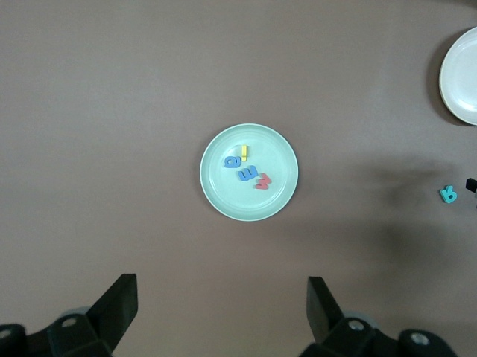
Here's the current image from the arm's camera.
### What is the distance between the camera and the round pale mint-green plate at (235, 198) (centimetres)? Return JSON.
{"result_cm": 61.3}

